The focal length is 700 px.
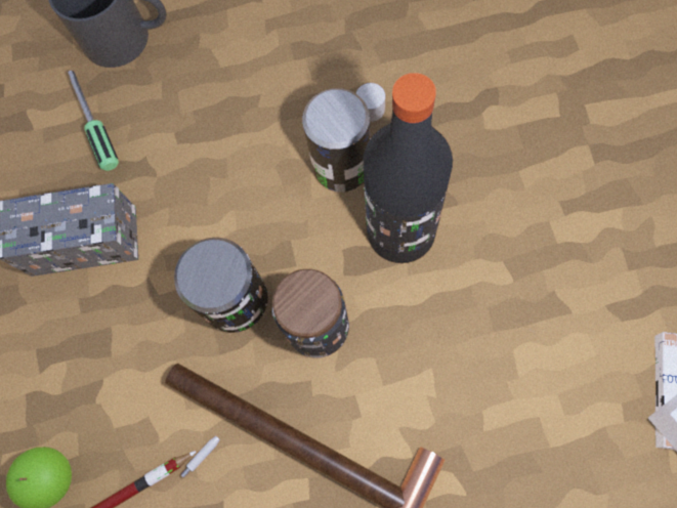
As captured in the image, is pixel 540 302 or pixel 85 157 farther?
pixel 85 157

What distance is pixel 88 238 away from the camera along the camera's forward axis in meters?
0.708

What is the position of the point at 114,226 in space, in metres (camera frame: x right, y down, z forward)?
(-0.230, -0.028, 0.710)

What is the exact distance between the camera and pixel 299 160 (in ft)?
2.627

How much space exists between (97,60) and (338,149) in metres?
0.362

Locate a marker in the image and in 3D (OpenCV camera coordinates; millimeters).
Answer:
(127, 493), at (-209, 237, 694)

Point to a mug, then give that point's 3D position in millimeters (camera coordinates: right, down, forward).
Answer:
(108, 29), at (-262, -256, 784)

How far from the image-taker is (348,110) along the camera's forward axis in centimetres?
68.0

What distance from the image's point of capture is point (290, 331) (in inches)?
24.46

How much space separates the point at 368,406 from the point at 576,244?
0.924 feet

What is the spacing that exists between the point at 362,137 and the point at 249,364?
0.866ft

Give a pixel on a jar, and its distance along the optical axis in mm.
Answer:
[310, 312], 624 mm

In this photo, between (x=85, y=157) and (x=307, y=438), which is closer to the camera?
(x=307, y=438)

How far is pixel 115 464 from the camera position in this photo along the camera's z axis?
0.715 m

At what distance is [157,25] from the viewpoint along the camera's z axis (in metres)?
0.832

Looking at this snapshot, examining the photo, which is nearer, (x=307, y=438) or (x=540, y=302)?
(x=307, y=438)

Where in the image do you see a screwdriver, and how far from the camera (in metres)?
(95,131), 0.801 metres

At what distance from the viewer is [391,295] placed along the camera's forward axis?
749 mm

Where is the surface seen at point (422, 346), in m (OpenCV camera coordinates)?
(0.087, 0.096, 0.732)

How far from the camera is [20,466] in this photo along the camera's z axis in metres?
0.667

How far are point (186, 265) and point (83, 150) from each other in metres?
0.266
